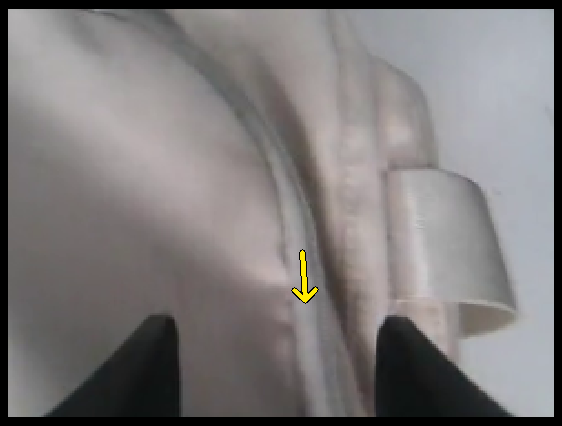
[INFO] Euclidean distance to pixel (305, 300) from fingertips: 44 mm
